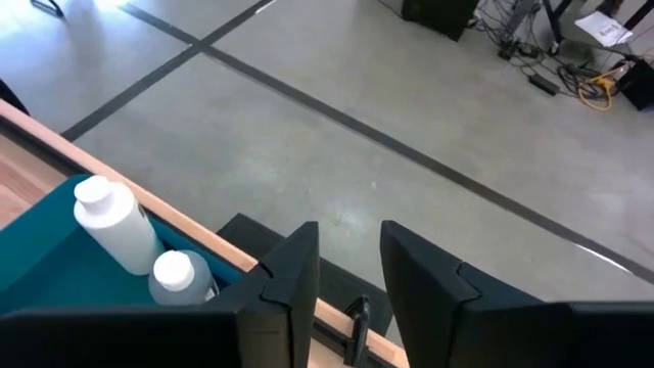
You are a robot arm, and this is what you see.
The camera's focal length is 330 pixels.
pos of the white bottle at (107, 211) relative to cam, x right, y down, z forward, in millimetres (-194, 26, 296)
